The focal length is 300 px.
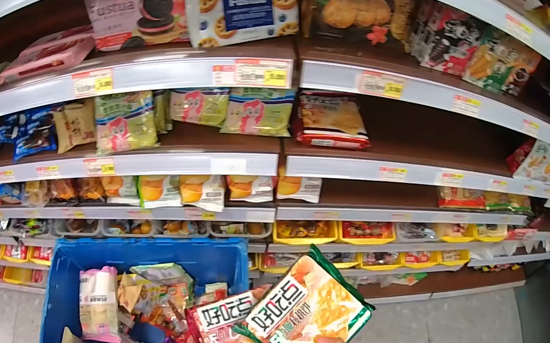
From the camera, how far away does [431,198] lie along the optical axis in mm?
736

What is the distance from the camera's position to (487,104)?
44.0cm

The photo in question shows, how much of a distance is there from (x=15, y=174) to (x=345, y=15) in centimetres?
72.0

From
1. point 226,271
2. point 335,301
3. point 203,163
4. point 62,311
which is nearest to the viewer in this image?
point 335,301

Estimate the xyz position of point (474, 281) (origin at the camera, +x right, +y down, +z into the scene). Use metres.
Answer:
(1.195, 0.583, 1.396)

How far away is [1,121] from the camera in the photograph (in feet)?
1.606

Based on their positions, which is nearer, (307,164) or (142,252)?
(307,164)

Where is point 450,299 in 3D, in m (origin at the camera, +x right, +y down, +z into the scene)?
(1.021, 0.677, 1.387)

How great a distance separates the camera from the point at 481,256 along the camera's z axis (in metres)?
1.056

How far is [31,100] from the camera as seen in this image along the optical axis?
0.507 meters

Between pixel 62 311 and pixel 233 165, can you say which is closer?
pixel 233 165

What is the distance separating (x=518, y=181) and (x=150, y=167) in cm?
90.7

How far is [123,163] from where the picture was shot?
52.8 cm

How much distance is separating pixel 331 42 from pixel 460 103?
9.45 inches

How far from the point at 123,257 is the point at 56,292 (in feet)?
0.771

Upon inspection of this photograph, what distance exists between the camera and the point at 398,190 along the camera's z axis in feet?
2.389

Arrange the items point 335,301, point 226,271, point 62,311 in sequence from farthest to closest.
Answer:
1. point 226,271
2. point 62,311
3. point 335,301

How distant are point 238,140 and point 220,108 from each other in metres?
0.072

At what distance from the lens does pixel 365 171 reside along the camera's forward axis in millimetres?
567

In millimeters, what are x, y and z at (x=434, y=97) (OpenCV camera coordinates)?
(254, -128, 425)

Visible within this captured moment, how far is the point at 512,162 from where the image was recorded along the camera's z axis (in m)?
0.624

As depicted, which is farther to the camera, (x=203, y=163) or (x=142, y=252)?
(x=142, y=252)

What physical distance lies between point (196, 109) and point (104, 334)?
0.666 metres
